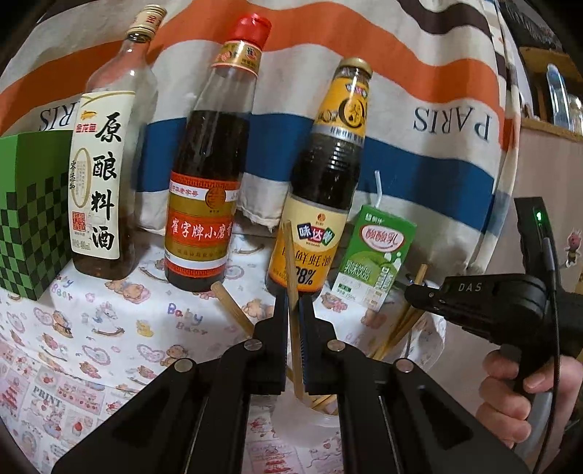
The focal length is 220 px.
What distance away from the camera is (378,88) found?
7.46 inches

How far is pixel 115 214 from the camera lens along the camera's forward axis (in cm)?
14.0

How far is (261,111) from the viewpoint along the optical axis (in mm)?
195

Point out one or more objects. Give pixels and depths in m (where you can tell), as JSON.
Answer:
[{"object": "clear plastic cup", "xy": [321, 423]}, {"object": "green drink carton", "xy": [375, 255], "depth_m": 0.232}, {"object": "table", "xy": [109, 328], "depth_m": 0.141}]

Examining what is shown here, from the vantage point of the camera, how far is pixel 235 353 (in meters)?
0.073

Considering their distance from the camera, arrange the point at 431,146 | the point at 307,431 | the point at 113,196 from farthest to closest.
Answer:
the point at 431,146
the point at 307,431
the point at 113,196

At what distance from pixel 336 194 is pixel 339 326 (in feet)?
0.444

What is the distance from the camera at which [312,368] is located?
2.85 inches

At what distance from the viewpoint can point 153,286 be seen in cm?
17.3

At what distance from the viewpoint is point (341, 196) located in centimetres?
18.6

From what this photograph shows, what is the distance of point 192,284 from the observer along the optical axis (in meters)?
0.185

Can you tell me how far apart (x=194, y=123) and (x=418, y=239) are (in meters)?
0.266

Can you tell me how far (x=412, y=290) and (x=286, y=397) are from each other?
156mm

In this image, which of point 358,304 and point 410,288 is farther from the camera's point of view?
point 358,304

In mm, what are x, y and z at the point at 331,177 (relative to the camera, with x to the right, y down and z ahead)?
(34, -55, 178)

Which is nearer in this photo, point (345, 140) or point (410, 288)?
point (345, 140)

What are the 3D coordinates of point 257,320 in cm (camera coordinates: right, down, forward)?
(-2.8, 6.6, 18.2)

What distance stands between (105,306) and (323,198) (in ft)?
0.683
